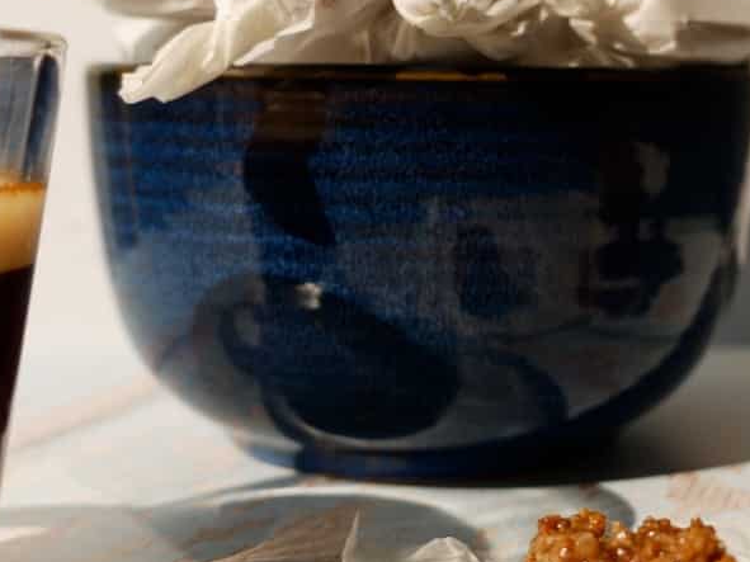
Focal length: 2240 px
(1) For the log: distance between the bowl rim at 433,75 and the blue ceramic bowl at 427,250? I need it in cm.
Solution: 3.8 centimetres
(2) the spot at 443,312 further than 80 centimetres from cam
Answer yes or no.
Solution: no
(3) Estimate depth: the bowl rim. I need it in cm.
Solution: 47.9 centimetres
